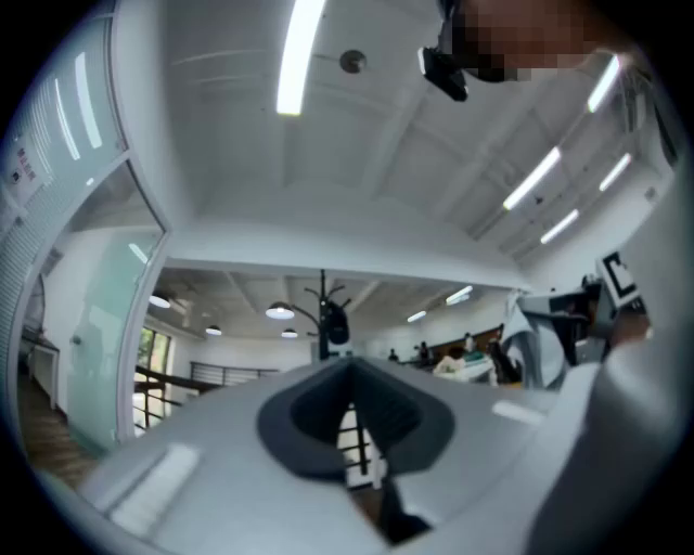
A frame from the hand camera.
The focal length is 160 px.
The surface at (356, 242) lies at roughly 212 cm from the camera.
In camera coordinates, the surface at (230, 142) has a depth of 153 cm.
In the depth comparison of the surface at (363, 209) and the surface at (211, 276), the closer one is the surface at (363, 209).
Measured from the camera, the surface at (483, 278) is 271 cm away.
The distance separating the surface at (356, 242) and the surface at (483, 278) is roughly 269 cm.
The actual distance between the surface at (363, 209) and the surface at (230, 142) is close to 220 cm.
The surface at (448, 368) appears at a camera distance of 82 cm.
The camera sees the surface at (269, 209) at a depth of 197 cm.
